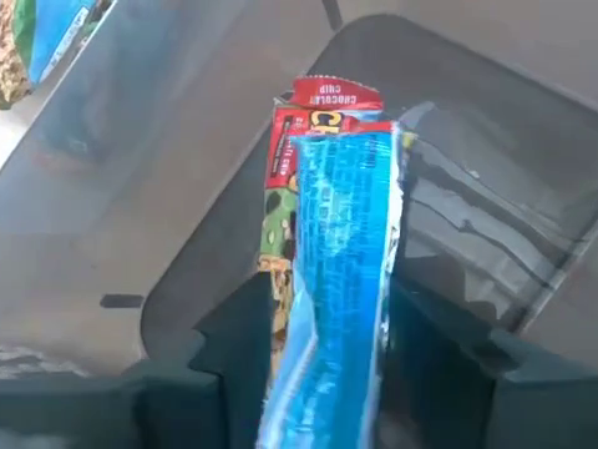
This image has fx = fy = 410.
1. For alignment with the blue bar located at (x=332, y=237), what lateral step should the arm take?
0.2 cm to the left
2. Depth estimate for the blue bar, please.
approx. 10.5 cm
3. In the picture from the camera on the wrist, what's the up/down difference between the blue bar and the gripper's direction line?
1.6 cm up
